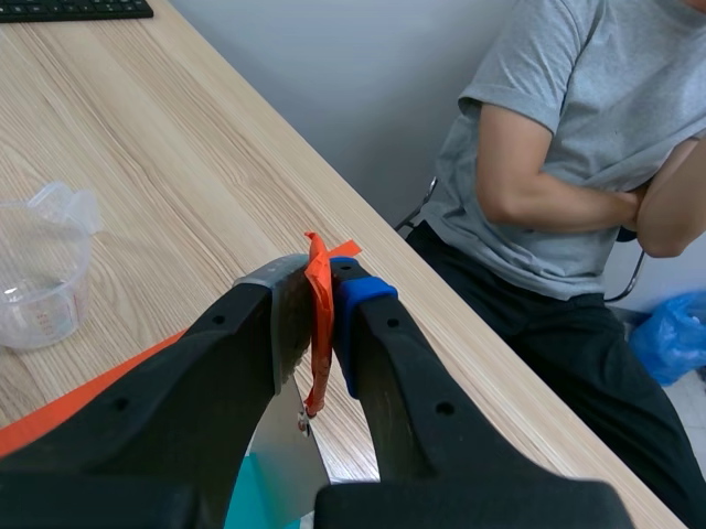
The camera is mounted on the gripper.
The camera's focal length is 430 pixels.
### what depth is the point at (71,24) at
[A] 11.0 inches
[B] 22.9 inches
B

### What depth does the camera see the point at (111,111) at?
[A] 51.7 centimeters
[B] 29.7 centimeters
A

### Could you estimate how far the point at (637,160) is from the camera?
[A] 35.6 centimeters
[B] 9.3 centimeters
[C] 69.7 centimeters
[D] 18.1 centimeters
C

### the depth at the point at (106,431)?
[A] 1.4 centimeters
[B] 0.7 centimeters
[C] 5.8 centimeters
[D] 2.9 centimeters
C

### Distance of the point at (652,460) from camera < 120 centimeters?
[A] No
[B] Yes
B

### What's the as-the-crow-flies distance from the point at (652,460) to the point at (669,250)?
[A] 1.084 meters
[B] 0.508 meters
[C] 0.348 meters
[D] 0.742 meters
C

